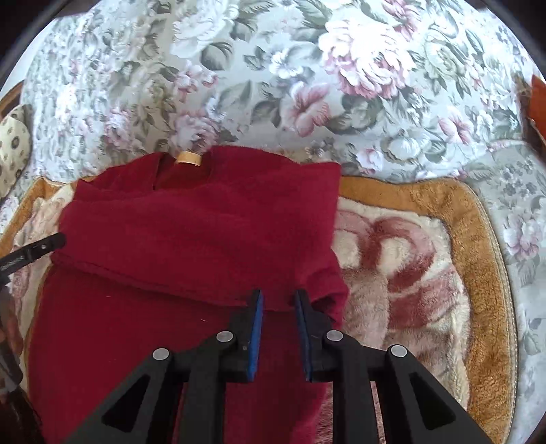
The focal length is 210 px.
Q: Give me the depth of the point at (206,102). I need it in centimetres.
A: 21.3 cm
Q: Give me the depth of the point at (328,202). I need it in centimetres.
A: 17.1 cm
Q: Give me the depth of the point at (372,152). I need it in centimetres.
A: 22.3 cm
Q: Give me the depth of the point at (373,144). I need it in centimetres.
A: 21.6 cm
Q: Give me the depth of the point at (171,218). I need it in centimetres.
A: 17.4 cm
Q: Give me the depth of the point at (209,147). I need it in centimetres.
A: 25.5 cm
